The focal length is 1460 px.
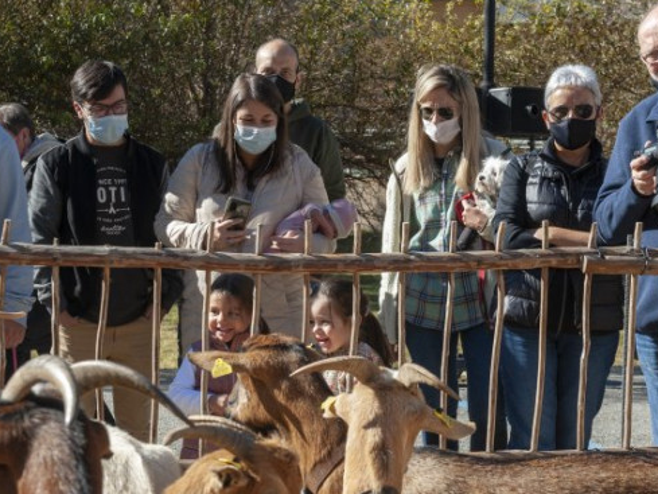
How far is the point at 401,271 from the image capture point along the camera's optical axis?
593 cm

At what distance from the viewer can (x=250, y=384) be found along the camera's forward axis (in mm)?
5225

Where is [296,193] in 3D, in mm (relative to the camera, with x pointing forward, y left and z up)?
(7046, 156, 261)

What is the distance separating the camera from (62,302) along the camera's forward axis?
6875 mm

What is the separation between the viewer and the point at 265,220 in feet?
22.6

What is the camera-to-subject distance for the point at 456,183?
722 centimetres

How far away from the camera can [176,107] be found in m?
17.0

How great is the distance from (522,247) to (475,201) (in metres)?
0.48

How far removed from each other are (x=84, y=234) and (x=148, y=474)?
237cm

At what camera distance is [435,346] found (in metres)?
7.03

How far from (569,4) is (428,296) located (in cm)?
1332

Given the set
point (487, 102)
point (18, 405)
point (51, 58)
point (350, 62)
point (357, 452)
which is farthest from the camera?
point (350, 62)

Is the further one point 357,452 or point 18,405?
point 357,452

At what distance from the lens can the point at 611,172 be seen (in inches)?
253

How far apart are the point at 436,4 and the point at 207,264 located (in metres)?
25.1

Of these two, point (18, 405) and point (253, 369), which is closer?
point (18, 405)

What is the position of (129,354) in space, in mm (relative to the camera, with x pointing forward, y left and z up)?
(6947, 951, -514)

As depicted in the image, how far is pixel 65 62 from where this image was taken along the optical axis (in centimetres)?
1598

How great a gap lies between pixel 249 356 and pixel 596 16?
1495 centimetres

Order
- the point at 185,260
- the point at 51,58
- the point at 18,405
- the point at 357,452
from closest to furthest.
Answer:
the point at 18,405 < the point at 357,452 < the point at 185,260 < the point at 51,58

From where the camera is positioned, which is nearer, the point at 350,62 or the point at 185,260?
the point at 185,260

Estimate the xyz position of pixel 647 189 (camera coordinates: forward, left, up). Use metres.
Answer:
(6.02, -1.32, 0.24)

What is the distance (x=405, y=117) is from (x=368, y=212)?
55.3 inches
